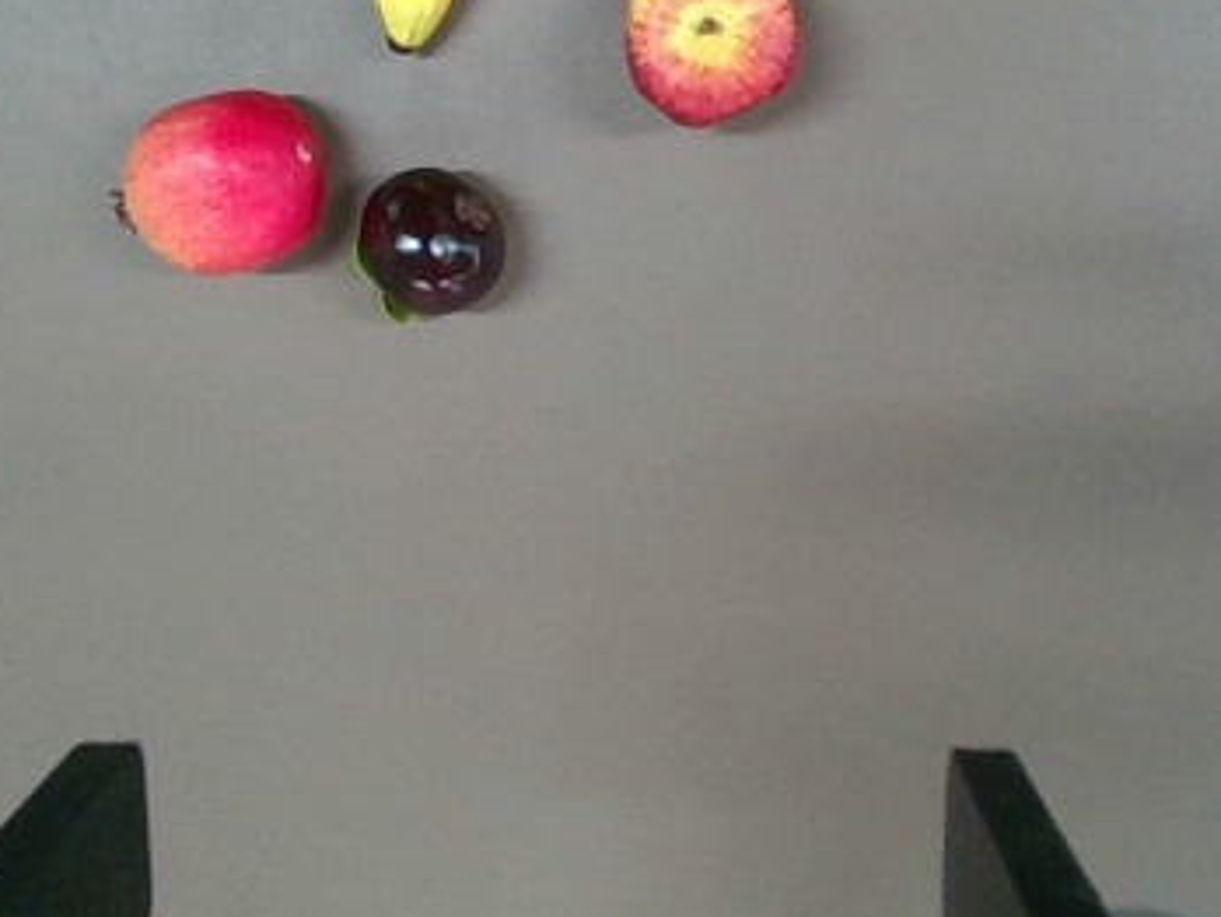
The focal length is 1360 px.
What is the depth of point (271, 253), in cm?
54.7
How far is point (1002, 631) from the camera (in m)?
0.598
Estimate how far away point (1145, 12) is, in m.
0.556
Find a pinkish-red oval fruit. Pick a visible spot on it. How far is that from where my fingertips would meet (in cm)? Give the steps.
Where the fingertips would meet: pixel (545, 818), depth ≈ 16.4 cm
Pinkish-red oval fruit: pixel (225, 169), depth ≈ 52.2 cm
Ahead = object depth - fingertip depth = 52.2 - 16.4 = 35.8 cm
Right of the fingertips ≈ -14.6 cm
Down from the fingertips ≈ -11.5 cm
Straight-line distance = √(ahead² + right² + down²) = √(35.8² + (-14.6)² + (-11.5)²) = 40.3 cm
